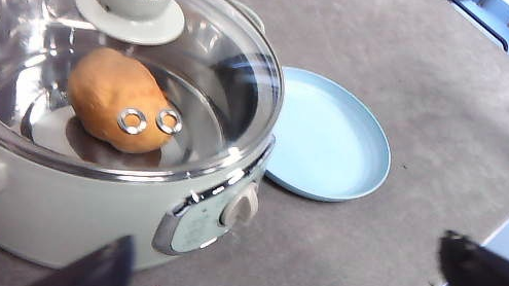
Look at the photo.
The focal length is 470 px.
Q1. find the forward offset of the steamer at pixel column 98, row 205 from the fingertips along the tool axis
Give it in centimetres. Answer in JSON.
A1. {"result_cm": 13.3}

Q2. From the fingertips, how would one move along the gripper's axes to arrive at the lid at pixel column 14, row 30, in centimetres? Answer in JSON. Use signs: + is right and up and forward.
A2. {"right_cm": -21.0, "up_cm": 3.5, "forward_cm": 25.5}

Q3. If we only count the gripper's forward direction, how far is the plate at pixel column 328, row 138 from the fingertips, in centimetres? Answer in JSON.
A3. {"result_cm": 42.4}

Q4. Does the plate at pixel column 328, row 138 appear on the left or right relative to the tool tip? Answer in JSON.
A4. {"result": "right"}

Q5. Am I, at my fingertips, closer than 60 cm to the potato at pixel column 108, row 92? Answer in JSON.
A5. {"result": true}

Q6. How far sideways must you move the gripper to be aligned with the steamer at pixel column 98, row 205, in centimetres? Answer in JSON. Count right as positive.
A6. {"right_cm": -11.3}

